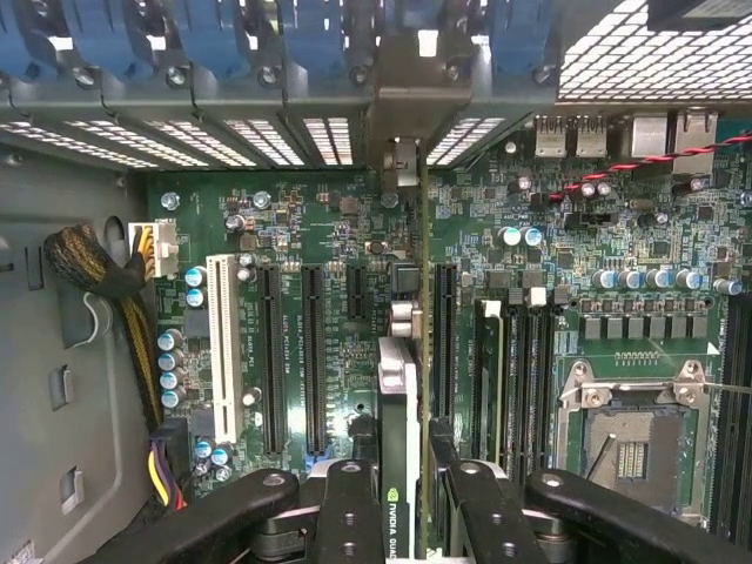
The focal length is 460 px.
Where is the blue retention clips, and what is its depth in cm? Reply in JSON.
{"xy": [307, 28], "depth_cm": 8.9}
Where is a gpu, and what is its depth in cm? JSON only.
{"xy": [400, 447], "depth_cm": 13.1}
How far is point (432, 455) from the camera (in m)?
0.126
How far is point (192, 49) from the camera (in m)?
0.091
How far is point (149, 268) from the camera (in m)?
0.186
